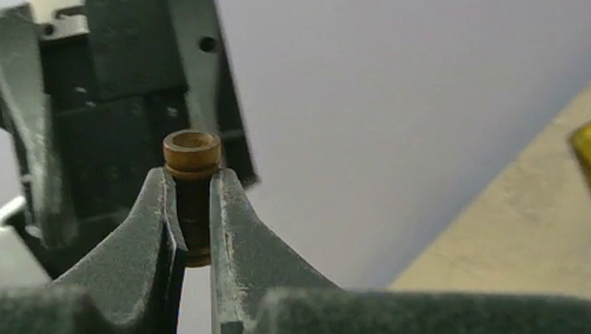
Operator: Depth of the spot at (406, 127) from the viewer? Use centimetres. Spell it out.
Robot: Seventy-nine centimetres.
Operator: What is the depth value of the spot at (46, 189)? Use centimetres. Spell it out.
Robot: Twenty centimetres.
Operator: is the spot at (289, 260) behind the spot at (315, 232) depth-wise
Answer yes or no.
Robot: No.
Operator: Depth estimate for the spot at (95, 153), please. Use centimetres. Spell it out.
Robot: Twenty-six centimetres.
Operator: Which is further into the scene, the spot at (272, 275) or the spot at (362, 236)?
Robot: The spot at (362, 236).
